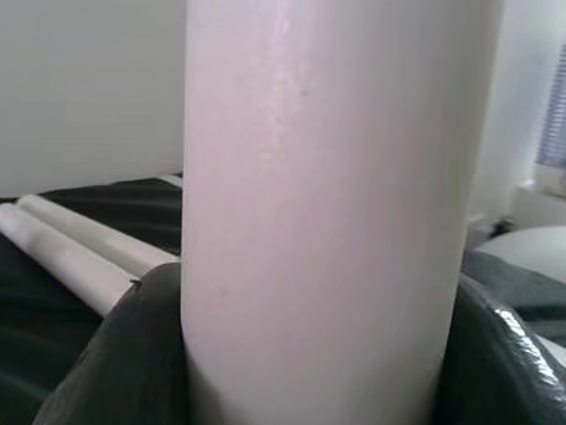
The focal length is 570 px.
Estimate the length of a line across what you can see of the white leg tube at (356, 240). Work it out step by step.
True span ~ 3.3 cm
Edge pixels: (183, 237), (462, 243)
Span in pixels = sqrt((462 - 183)**2 + (243 - 237)**2) = 279 px
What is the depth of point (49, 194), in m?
0.548
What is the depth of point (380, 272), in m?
0.060
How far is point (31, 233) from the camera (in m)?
0.405
